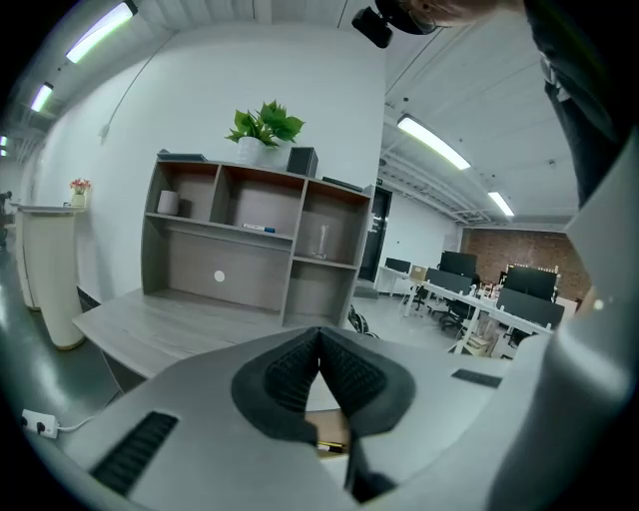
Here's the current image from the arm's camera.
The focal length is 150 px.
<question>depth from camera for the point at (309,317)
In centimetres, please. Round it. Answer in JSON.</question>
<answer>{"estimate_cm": 64}</answer>
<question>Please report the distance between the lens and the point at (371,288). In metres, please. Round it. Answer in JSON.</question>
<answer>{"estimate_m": 3.47}</answer>
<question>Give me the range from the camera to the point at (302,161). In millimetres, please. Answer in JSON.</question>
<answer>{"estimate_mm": 480}</answer>
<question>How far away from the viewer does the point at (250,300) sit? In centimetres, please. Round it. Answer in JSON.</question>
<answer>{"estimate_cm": 63}</answer>
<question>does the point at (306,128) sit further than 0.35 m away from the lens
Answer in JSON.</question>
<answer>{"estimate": true}</answer>
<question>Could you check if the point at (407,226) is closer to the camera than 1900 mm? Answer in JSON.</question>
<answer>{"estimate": false}</answer>
